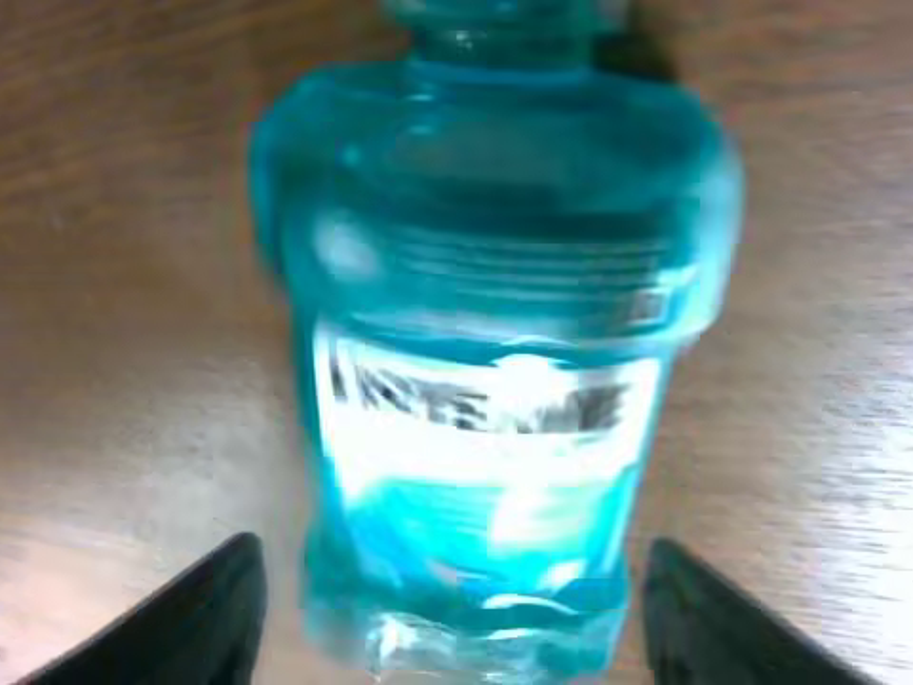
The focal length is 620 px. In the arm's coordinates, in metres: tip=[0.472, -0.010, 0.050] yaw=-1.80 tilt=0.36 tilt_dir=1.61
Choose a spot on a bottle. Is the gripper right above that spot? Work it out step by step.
Bottle: pixel (485, 383)
Spot straight below the gripper: (476, 509)
Offset right in the image ≈ 0.000 m
Offset up in the image ≈ 0.025 m
Image right, in the arm's axes = (cos(yaw), sin(yaw)) = (cos(-1.80), sin(-1.80)) = (-0.227, -0.974)
Image up, in the arm's axes = (-sin(yaw), cos(yaw)) = (0.974, -0.227)
Move = offset right · image right + offset up · image up = 0.000 · (-0.227, -0.974) + 0.025 · (0.974, -0.227) = (0.024, -0.006) m
Target = tip + move = (0.472, -0.010) + (0.024, -0.006) = (0.496, -0.016) m
Distance to move = √(0.024² + (-0.006)²) = 0.025 m
Lined up (within 0.02 m)? 0.025 ≥ 0.02, so no
